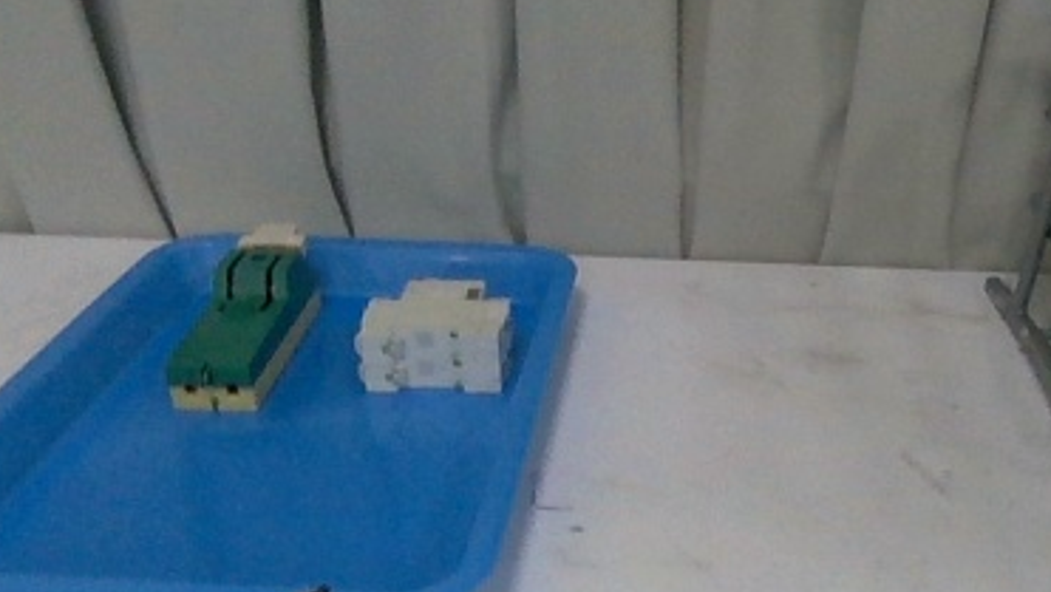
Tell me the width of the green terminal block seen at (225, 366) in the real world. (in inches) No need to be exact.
2
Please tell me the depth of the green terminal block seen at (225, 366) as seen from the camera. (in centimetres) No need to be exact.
58
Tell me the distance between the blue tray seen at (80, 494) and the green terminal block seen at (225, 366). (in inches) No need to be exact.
4
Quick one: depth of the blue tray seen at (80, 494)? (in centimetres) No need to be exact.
53
